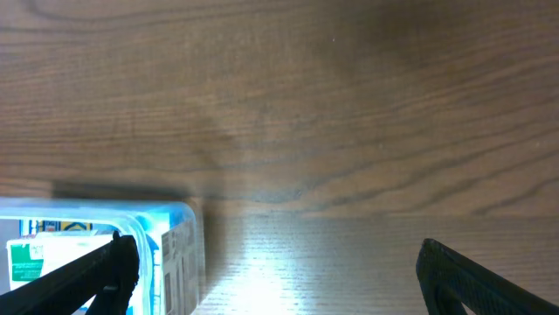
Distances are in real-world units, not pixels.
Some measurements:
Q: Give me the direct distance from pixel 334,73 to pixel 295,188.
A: about 10.8 centimeters
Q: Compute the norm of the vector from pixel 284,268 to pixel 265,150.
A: about 11.1 centimeters
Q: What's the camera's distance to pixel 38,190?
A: about 32.4 centimeters
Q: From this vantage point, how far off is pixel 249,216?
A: about 27.1 centimeters
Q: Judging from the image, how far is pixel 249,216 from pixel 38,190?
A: about 25.5 centimeters
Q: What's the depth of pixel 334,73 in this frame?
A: about 25.0 centimeters
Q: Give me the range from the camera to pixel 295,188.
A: about 26.1 centimeters
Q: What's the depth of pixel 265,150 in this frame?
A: about 26.6 centimeters
